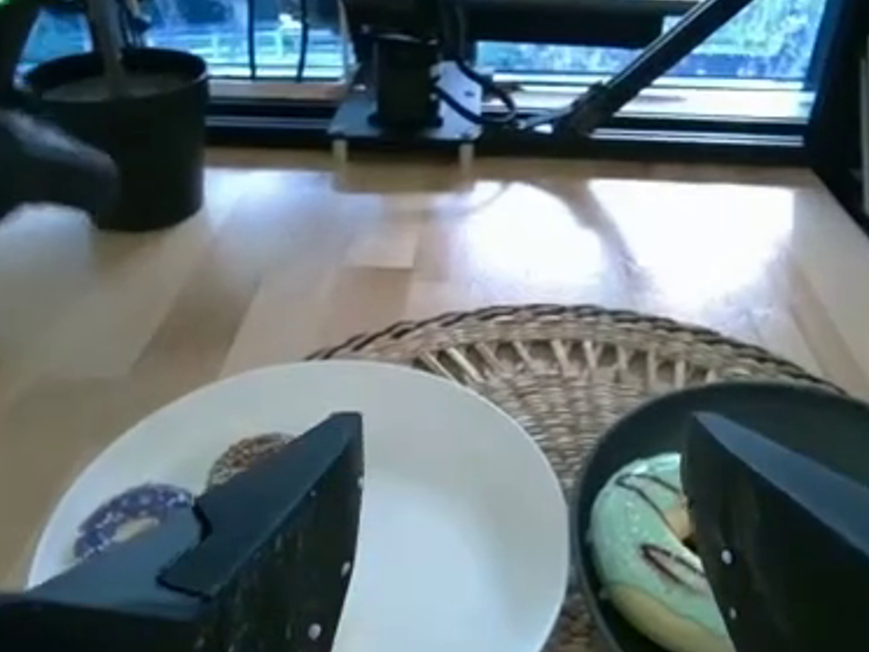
Before approaching the green-iced donut at pixel column 657, row 590, the arm must first move 5.1 cm to the right and 10.4 cm down.
Before approaching the white plate at pixel column 461, row 555, the arm must first move 1.0 cm to the left and 12.1 cm down.
Compared with the fingertips, the black plate at pixel column 860, row 440 sits off to the side by 16.6 cm to the right.
